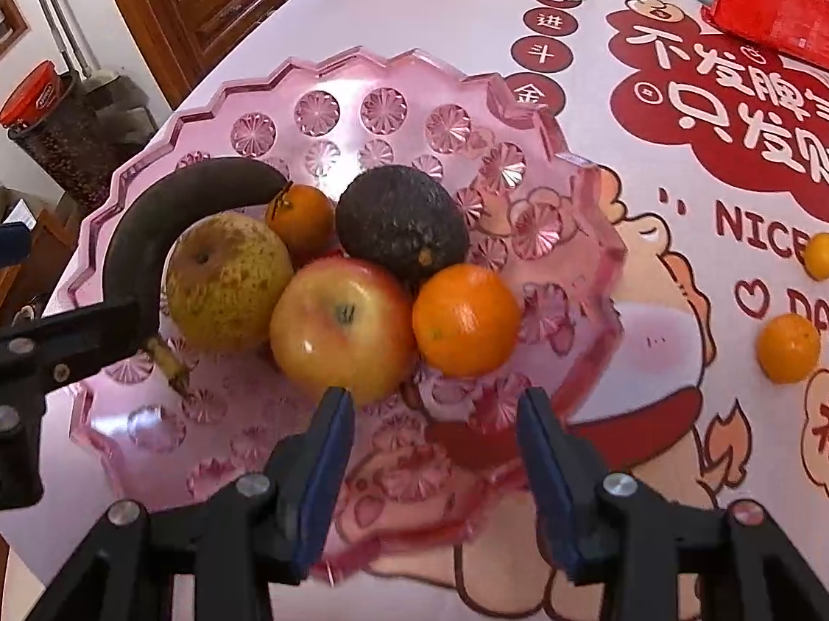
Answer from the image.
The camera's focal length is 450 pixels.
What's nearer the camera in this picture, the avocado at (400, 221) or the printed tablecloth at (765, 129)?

The avocado.

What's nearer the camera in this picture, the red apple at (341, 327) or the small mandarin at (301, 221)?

The red apple.

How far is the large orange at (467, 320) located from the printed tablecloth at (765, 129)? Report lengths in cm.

35.0 cm.

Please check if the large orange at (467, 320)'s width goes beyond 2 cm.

Yep.

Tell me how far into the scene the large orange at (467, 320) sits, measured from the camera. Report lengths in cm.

16.8 cm.

